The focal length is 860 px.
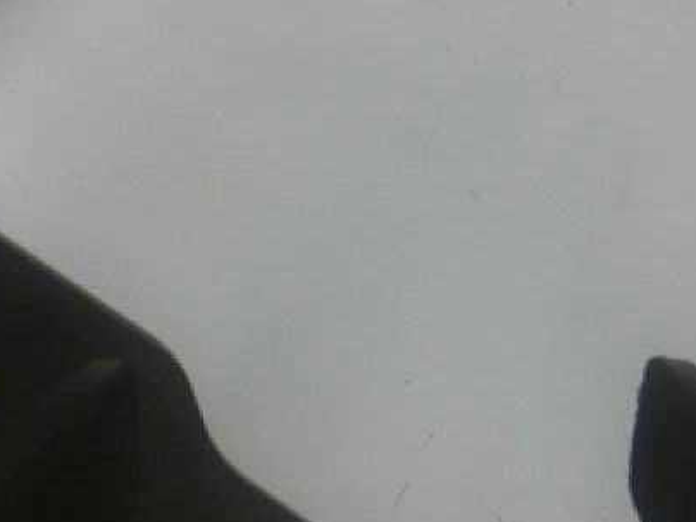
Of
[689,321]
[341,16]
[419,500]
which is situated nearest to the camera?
[419,500]

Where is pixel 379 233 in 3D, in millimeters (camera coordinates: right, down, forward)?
(15, -13, 405)

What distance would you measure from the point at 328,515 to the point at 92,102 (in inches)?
8.69

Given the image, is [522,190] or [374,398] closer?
[374,398]

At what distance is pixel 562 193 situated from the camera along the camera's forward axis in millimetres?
419

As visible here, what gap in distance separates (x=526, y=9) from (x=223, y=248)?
20.9 centimetres

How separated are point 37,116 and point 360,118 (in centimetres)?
15.3

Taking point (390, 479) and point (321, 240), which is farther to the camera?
point (321, 240)

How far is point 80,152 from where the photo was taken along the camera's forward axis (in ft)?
1.341

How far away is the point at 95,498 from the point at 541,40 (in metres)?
0.396

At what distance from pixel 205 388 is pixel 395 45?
0.646ft

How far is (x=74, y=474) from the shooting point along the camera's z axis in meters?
0.099

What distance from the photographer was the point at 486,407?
1.249 feet

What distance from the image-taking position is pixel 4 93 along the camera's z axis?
16.38 inches

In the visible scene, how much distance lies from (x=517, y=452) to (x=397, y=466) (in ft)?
0.173

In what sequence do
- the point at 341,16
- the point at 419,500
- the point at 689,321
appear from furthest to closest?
the point at 341,16 → the point at 689,321 → the point at 419,500

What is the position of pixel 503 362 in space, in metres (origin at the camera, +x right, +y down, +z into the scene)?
(0.070, 0.046, 0.388)

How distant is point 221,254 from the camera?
397 mm

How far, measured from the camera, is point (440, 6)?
45.1 centimetres

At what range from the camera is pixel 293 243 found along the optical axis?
0.401 m

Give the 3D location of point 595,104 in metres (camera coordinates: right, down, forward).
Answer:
(0.128, -0.081, 0.438)

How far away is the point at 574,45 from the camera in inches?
17.68

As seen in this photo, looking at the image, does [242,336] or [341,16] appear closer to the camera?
[242,336]
